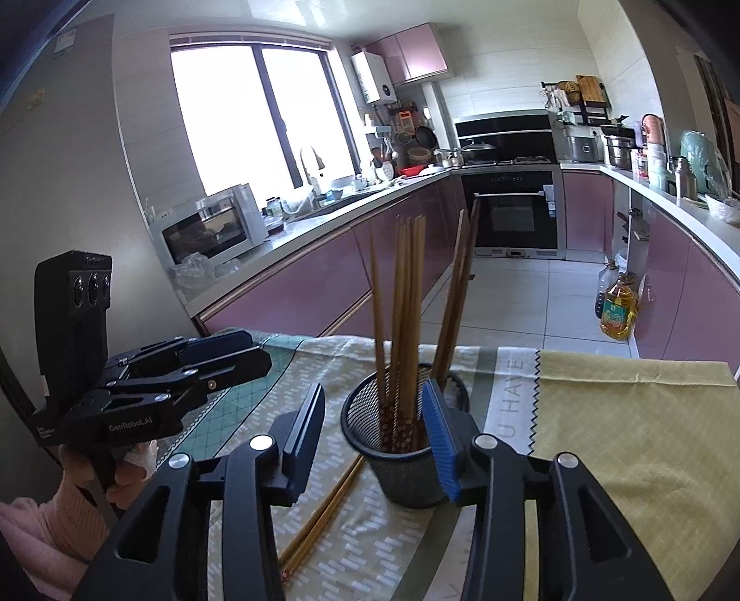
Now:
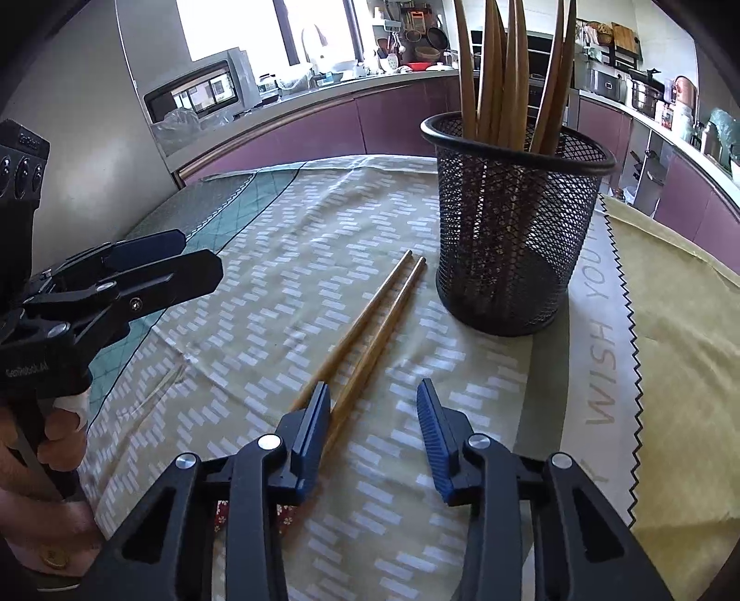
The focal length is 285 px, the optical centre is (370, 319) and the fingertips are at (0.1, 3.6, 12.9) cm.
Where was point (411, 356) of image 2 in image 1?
[356, 519]
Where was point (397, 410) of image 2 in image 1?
[346, 549]
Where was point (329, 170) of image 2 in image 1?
[318, 355]
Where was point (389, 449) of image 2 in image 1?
[339, 567]
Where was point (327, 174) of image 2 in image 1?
[316, 360]
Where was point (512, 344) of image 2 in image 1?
[419, 514]
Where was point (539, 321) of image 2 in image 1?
[437, 500]
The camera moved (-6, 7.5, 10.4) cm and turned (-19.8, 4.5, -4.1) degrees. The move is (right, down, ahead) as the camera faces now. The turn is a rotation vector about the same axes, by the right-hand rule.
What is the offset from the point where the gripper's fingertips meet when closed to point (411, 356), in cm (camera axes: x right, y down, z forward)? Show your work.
Same point in image 1: (356, 519)
Lens distortion: too large to triangulate
Depth by eye ≈ 14.1 cm
Right of the camera = (x - centre x) × depth / focal length = (411 - 370) × 14.1 / 285 = 2.0 cm
Down from the camera = (y - centre y) × depth / focal length = (356 - 319) × 14.1 / 285 = 1.8 cm
From the fingertips = (right, down, depth) - fingertips = (2.0, 1.8, 14.1) - (0.1, 3.6, 12.9) = (1.9, -1.8, 1.2) cm
Would the fingertips close on that exact spot? no
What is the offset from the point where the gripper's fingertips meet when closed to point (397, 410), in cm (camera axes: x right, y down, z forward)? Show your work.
Same point in image 1: (346, 549)
Lens distortion: too large to triangulate
Depth by eye ≈ 12.5 cm
Right of the camera = (x - centre x) × depth / focal length = (397 - 370) × 12.5 / 285 = 1.2 cm
Down from the camera = (y - centre y) × depth / focal length = (410 - 319) × 12.5 / 285 = 4.0 cm
From the fingertips = (right, down, depth) - fingertips = (1.2, 4.0, 12.5) - (0.1, 3.6, 12.9) = (1.1, 0.4, -0.4) cm
Would the fingertips close on that exact spot? yes
